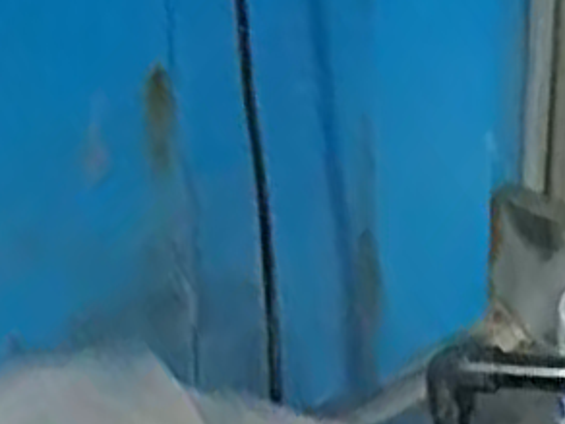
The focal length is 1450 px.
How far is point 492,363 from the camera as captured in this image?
2.615 ft

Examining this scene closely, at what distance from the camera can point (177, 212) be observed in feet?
3.324

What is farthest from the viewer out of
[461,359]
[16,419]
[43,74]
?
[43,74]

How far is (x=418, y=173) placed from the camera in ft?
3.765

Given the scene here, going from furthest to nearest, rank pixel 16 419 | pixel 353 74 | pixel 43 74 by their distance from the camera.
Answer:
pixel 353 74 → pixel 43 74 → pixel 16 419

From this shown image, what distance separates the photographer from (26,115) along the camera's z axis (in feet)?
3.099

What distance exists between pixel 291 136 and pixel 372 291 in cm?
16.7

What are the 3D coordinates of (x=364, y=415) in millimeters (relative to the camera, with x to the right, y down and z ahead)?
(53, 130, 919)

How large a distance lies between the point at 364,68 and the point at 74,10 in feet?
0.801

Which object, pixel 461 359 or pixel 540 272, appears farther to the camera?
pixel 540 272

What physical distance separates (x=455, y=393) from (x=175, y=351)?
0.326 meters

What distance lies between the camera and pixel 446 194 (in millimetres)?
1166

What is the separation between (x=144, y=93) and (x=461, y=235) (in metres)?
0.347

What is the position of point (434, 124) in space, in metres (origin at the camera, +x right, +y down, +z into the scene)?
(0.120, -0.069, 1.139)

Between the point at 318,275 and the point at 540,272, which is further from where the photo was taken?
the point at 318,275

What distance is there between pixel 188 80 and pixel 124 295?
15.8cm

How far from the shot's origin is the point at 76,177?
968 millimetres

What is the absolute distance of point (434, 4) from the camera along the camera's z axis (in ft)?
3.637

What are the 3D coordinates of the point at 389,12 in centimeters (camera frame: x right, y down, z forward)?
(8.0, -14.9, 108.6)

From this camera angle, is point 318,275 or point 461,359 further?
point 318,275

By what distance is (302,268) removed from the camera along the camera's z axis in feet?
3.653

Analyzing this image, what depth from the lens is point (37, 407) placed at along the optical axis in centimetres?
50.8

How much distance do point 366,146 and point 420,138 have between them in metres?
0.054
